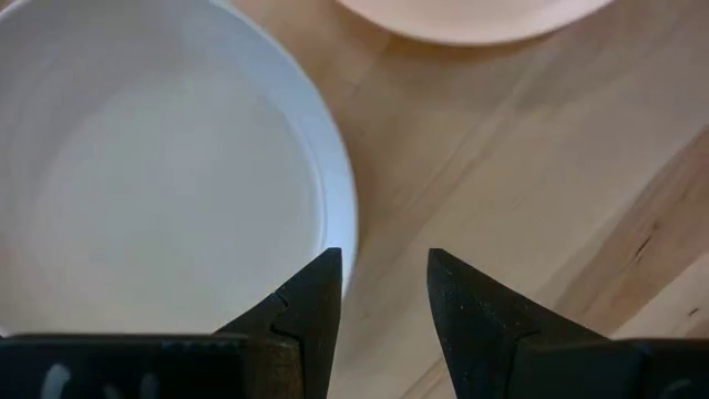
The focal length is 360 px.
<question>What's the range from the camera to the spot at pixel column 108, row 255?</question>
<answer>Looks like 20 cm.</answer>
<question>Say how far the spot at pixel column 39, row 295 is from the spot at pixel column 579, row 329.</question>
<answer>It's about 27 cm.</answer>
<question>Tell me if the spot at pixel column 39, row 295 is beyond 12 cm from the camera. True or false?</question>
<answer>True</answer>
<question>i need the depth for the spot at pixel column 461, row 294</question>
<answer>Roughly 8 cm from the viewpoint.</answer>
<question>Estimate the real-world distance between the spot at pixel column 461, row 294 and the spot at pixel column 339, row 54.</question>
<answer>I get 13 cm.</answer>
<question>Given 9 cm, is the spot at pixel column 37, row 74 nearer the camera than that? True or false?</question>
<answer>False</answer>
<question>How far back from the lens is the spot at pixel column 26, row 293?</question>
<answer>Roughly 21 cm.</answer>
